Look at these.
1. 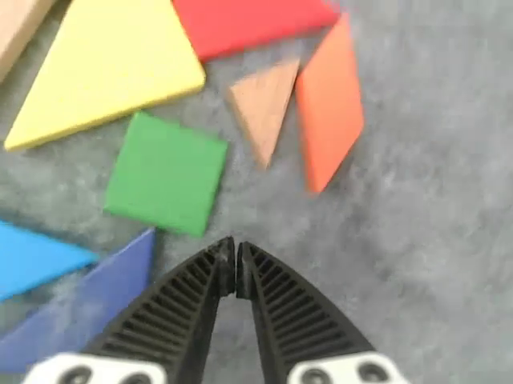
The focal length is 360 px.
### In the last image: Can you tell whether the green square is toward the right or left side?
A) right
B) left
B)

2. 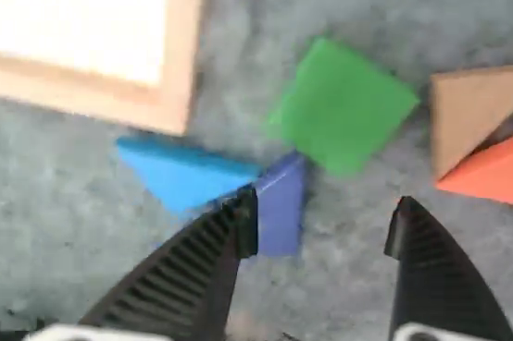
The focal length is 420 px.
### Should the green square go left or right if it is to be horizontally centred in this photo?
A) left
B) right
A)

